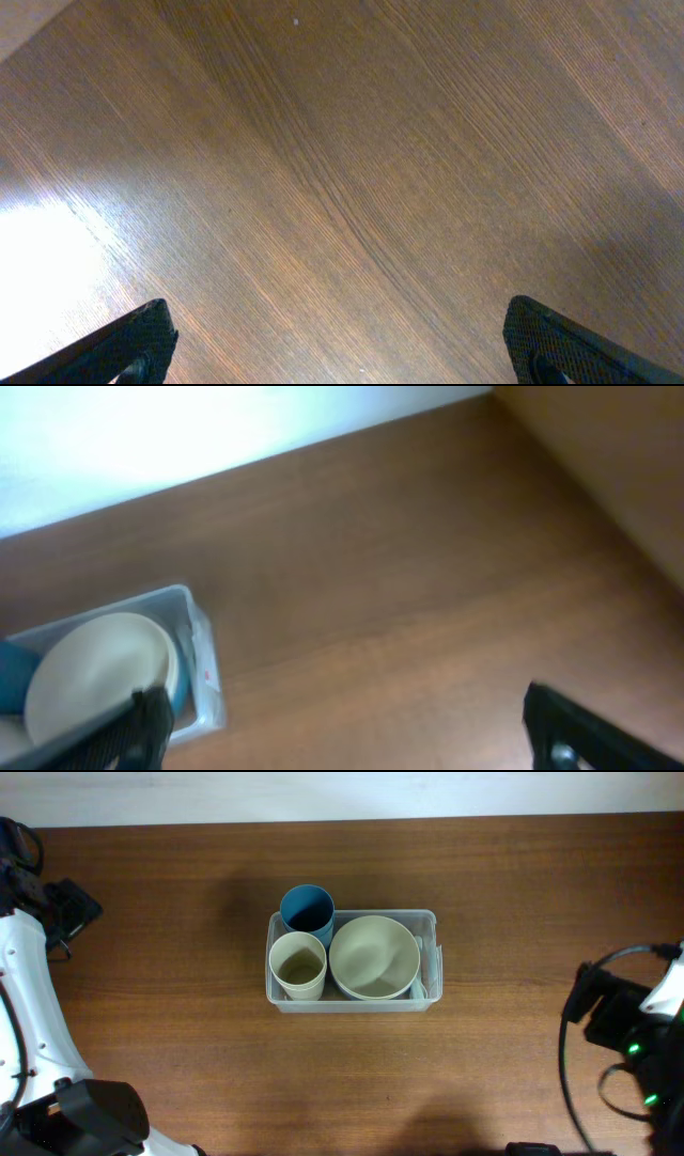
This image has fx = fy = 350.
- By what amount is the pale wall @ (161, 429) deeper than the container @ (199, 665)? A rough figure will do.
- 7 inches
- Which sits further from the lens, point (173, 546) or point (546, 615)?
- point (173, 546)
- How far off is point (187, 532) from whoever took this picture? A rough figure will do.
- 25 inches
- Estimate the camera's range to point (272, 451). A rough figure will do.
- 27 inches
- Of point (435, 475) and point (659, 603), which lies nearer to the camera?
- point (659, 603)
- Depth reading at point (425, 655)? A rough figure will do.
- 19 inches
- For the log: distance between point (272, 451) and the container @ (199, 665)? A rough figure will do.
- 18 inches
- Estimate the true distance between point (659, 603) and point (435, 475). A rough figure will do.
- 15 inches
